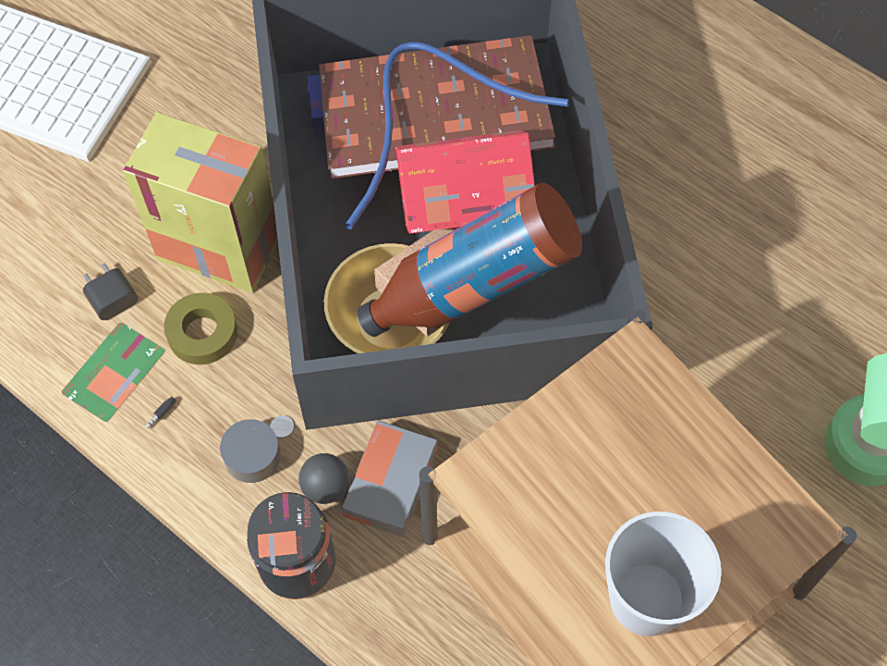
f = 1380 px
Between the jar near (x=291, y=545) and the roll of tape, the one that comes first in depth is the jar.
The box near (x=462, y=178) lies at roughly 1.19 m from the camera.
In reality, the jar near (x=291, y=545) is 0.06 m wide.
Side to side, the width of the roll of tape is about 0.06 m.
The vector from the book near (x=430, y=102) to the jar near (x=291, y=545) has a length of 0.45 m.
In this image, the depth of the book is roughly 1.29 m.
